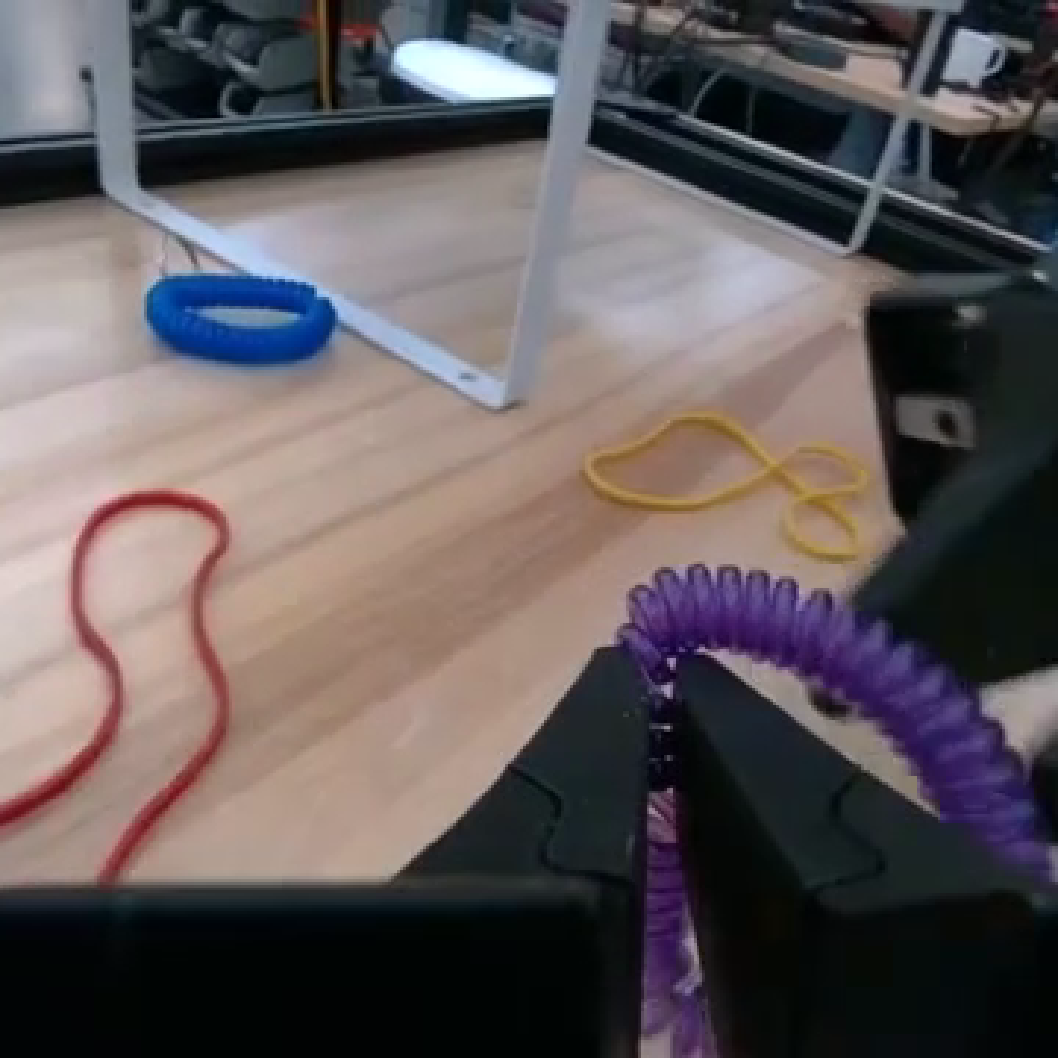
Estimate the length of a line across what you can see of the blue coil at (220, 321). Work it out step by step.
Real span ≈ 5.7 cm
Edge pixels: (148, 321), (336, 321)
Span in pixels = 336 - 148 = 188 px
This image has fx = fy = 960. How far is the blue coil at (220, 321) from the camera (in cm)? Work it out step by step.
Depth = focal length * real span / span in pixels = 960 * 5.7 / 188 = 29.1 cm
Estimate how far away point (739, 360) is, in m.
0.376
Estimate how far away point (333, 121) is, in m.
0.470
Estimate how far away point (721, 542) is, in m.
0.268
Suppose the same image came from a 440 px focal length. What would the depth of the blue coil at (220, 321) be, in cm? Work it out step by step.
Depth = focal length * real span / span in pixels = 440 * 5.7 / 188 = 13.3 cm
